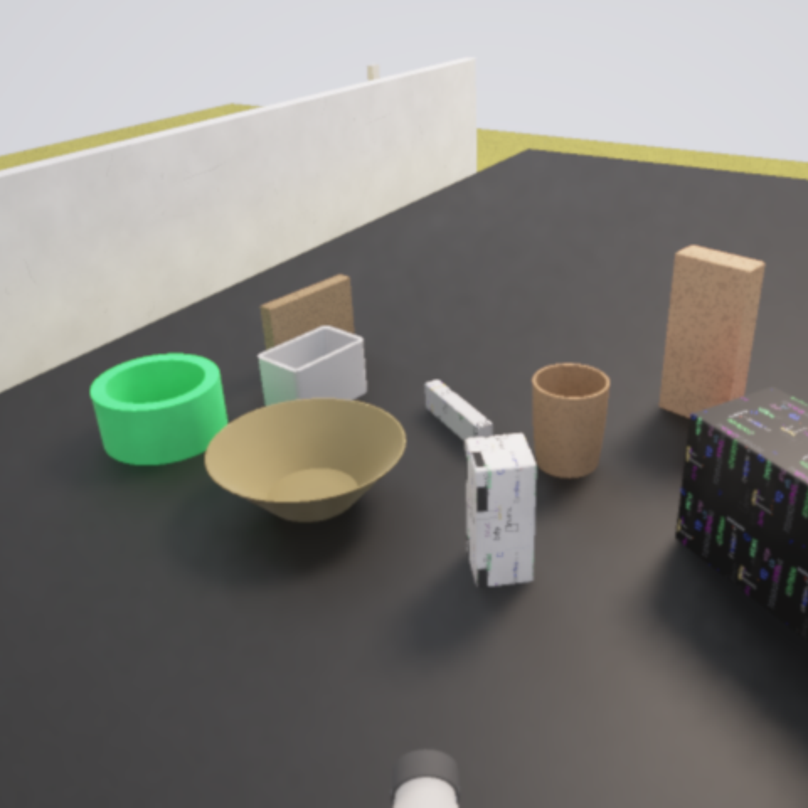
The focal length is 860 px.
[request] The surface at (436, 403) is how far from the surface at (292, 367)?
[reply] 13.4 cm
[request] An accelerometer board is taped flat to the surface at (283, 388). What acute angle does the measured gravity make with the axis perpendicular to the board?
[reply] 90°
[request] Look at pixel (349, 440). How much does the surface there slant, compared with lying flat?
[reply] 49°
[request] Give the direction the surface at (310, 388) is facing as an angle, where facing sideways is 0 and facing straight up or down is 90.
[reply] 0°
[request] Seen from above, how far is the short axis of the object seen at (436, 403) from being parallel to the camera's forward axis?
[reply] 63°
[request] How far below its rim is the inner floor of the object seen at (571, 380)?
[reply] 6.1 cm
